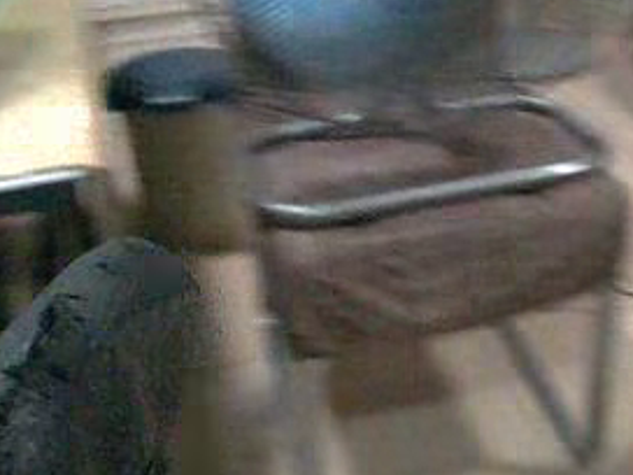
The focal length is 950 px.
The distance between the camera and the spot at pixel (589, 17) comes out to 89.7 cm.
The camera sees the spot at pixel (301, 427) at a depth of 97.1 cm.
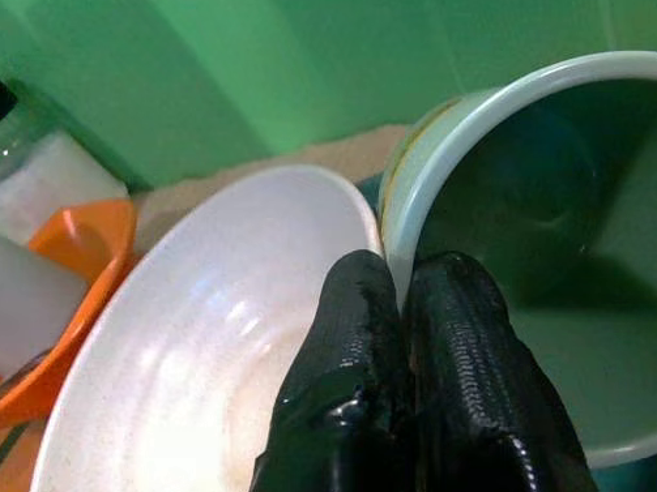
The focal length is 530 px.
The distance between the camera and the spot at pixel (311, 129) comes out to 34.9 cm.
The camera sees the spot at pixel (357, 20) at a depth of 27.4 cm.
